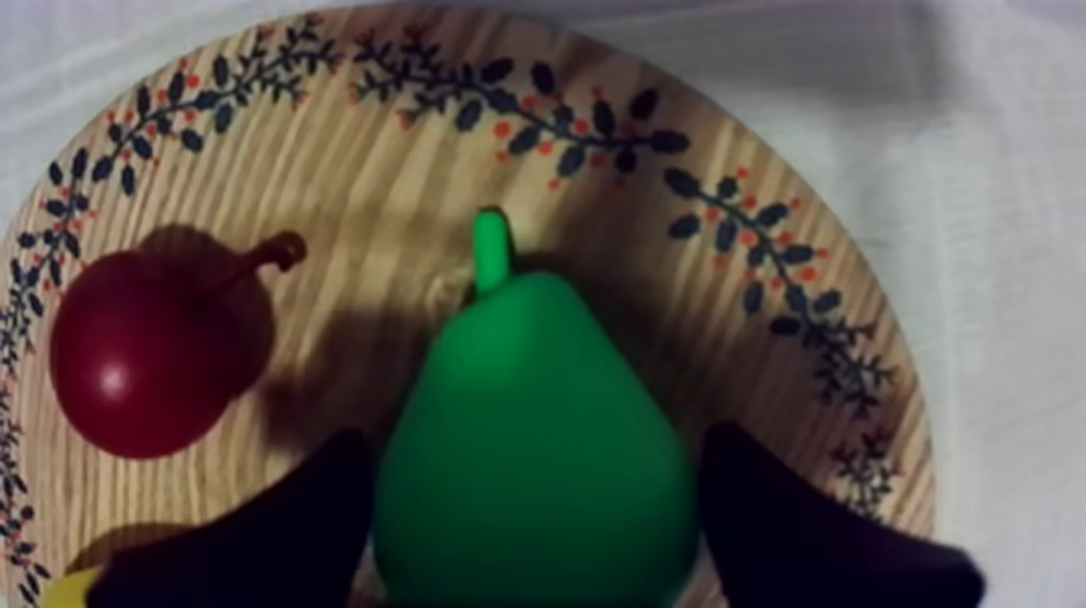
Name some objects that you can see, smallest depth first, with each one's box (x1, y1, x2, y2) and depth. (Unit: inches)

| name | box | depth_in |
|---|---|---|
| red toy cherry | [50, 233, 305, 458] | 4.2 |
| round wooden board | [0, 6, 934, 605] | 5.3 |

